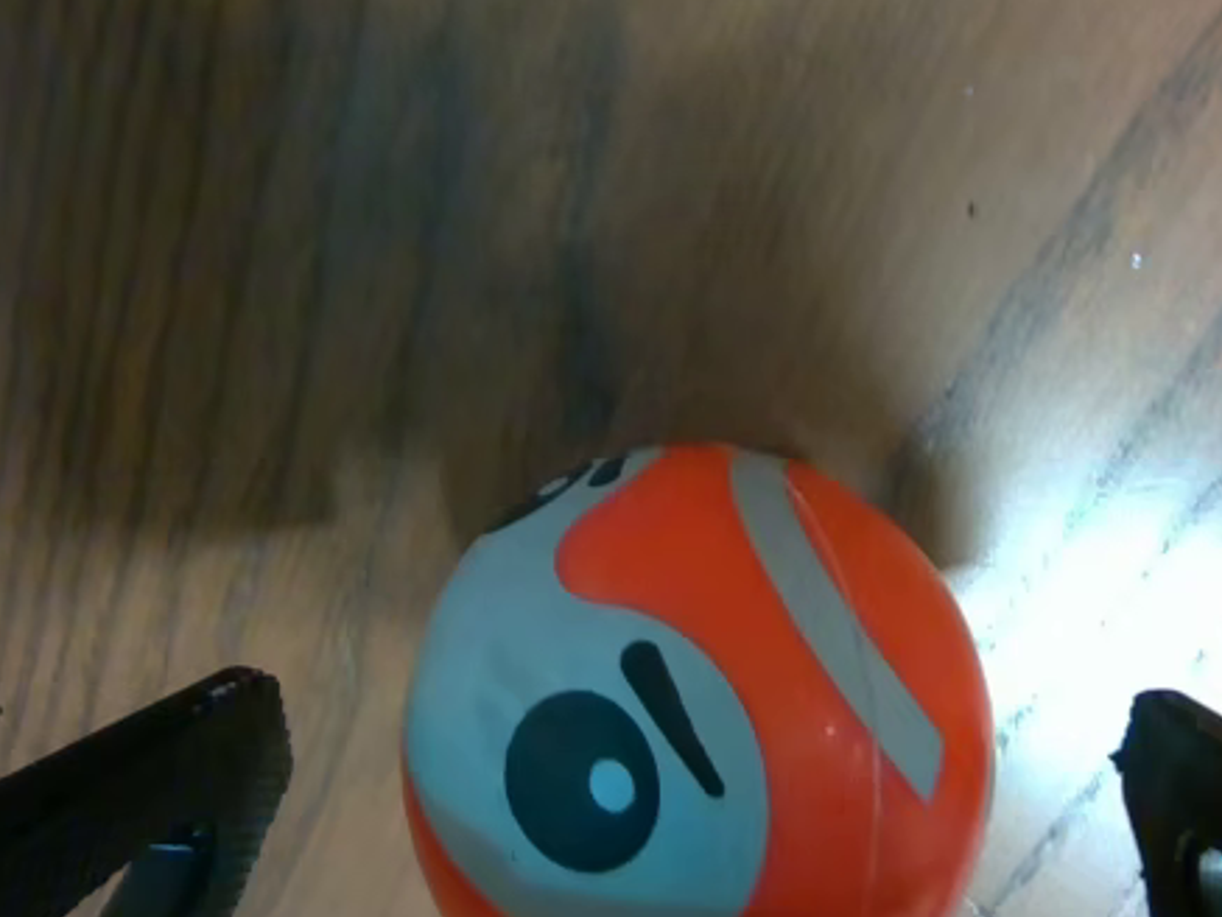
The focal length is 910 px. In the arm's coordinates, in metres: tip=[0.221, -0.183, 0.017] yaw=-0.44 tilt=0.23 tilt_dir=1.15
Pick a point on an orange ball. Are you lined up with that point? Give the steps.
Orange ball: at (694, 745)
Going straight down, the gripper lands at: (697, 630)
Offset right in the image: about 0.000 m
Offset up in the image: about 0.016 m (as if seen from straight overhead; perspective puts the point's pixel below the landing spot)
Image right, in the arm's axes = (cos(yaw), sin(yaw)) = (cos(-0.44), sin(-0.44)) = (0.905, -0.426)
Image up, in the arm's axes = (-sin(yaw), cos(yaw)) = (0.426, 0.905)
Move = offset right * image right + offset up * image up = 0.000 * (0.905, -0.426) + 0.016 * (0.426, 0.905) = (0.007, 0.014) m
Target = tip + move = (0.221, -0.183) + (0.007, 0.014) = (0.228, -0.169) m
Distance to move = sqrt(0.007^2 + 0.014^2) = 0.016 m
Lined up (within 0.02 m)? 0.016 < 0.02, so yes
